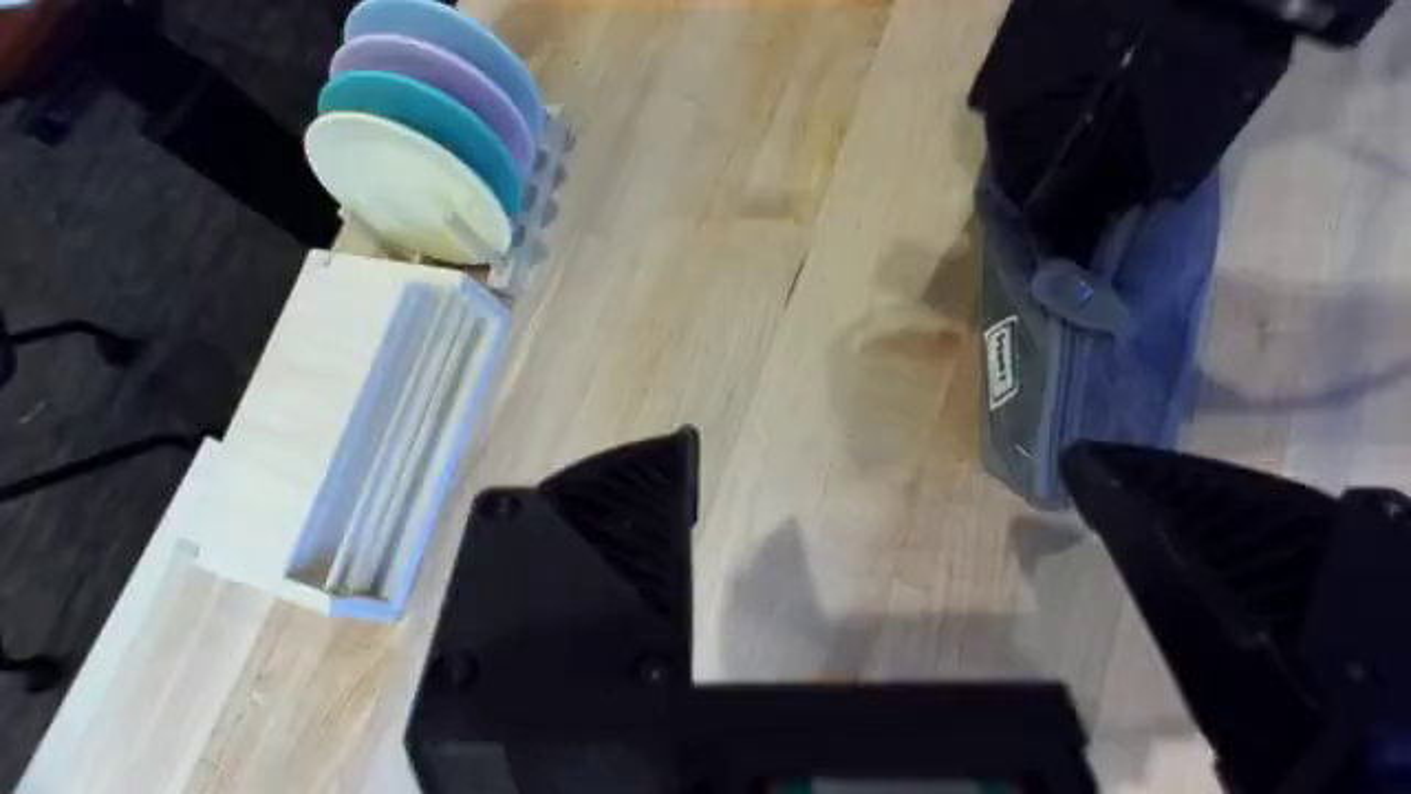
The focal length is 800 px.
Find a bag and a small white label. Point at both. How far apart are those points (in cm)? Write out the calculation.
Bag: pixel (1090, 327), depth ≈ 28.7 cm
Small white label: pixel (1002, 331), depth ≈ 33.2 cm
Difference across the image ≈ 1.5 cm
Depth difference = 33.2 − 28.7 = 4.5 cm
Straight-line distance = √(difference across the image² + depth difference²) = √(1.5² + 4.5²) = 4.7 cm
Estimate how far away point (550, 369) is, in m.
0.455
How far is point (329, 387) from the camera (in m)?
0.432
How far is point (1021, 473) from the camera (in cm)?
32.6
